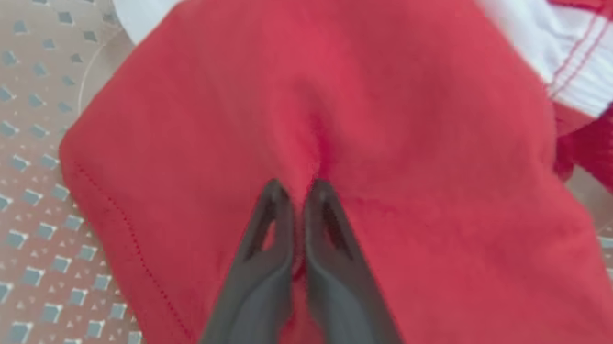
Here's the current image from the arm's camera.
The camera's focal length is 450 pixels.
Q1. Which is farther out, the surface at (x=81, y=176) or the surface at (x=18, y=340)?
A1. surface at (x=81, y=176)

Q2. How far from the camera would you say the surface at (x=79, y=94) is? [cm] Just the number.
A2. 20.1

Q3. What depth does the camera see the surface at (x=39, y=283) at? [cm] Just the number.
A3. 15.0

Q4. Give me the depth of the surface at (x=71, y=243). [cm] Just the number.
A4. 17.2

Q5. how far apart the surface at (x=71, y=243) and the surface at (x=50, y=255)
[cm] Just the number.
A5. 1.3

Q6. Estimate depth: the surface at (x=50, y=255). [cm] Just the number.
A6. 15.9

